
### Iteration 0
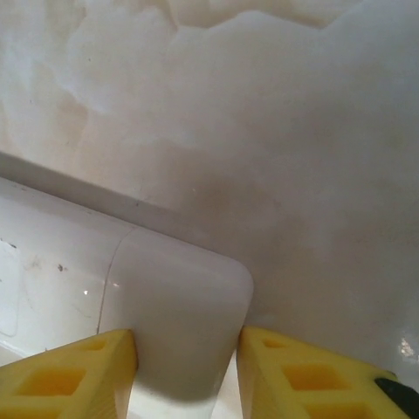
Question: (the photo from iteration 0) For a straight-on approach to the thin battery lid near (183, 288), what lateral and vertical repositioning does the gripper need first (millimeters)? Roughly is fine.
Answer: left by 0 millimetres, then up by 19 millimetres


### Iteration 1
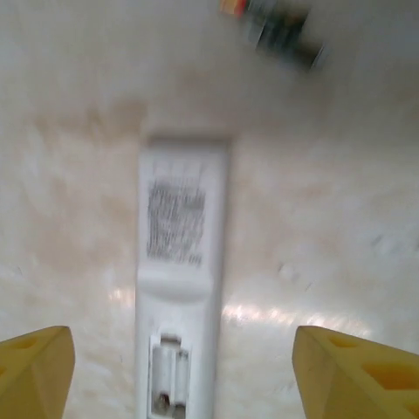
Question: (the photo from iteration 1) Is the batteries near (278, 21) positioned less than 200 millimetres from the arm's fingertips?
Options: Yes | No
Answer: Yes

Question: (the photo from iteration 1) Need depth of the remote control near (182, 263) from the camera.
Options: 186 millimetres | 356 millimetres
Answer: 186 millimetres

